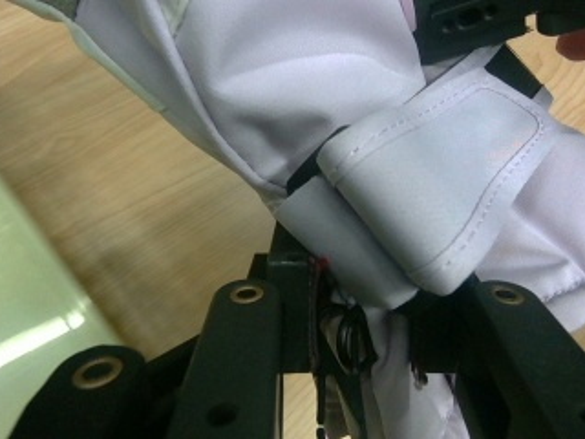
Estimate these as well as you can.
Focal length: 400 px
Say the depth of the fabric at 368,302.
0.082 m
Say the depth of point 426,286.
0.074 m
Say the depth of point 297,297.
0.081 m
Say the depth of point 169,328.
0.232 m
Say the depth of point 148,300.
0.237 m
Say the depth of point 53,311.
0.227 m
